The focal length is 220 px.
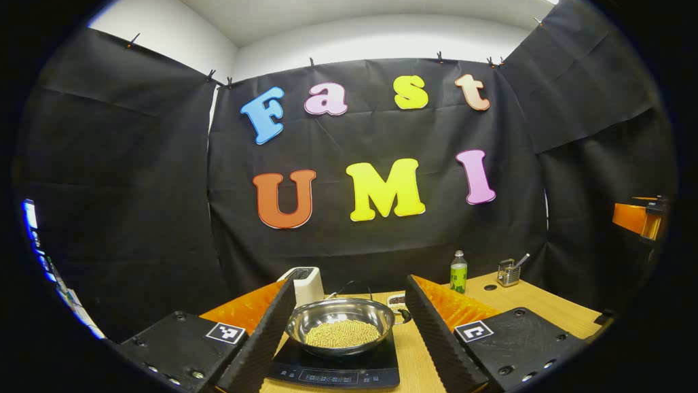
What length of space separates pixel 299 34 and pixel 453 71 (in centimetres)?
150.4

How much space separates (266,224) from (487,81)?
1.55 meters

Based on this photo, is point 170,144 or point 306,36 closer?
point 170,144

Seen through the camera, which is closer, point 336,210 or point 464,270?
point 464,270

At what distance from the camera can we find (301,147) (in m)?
1.00

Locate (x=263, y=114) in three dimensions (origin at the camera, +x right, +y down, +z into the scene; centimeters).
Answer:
(-45.6, -48.8, 101.4)

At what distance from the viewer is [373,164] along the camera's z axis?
0.98 meters

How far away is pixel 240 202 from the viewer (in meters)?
0.98

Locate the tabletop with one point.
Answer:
(410,373)

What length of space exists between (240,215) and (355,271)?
24.77 inches

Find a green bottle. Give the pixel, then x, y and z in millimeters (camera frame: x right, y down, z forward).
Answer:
[458, 271], at (354, 282, 605)

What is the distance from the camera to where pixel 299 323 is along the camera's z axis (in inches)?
18.96

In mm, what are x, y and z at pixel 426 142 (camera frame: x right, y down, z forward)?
(374, -295, 976)

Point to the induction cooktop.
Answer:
(335,369)

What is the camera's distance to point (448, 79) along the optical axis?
0.98 metres

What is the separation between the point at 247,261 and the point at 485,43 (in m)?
2.71

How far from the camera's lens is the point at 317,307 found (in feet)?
1.77

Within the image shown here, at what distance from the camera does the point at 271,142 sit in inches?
39.64

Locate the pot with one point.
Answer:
(340, 326)

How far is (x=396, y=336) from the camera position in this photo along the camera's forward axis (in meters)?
0.45

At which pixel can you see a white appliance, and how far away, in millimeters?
(305,281), 632 millimeters

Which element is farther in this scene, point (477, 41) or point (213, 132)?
point (477, 41)
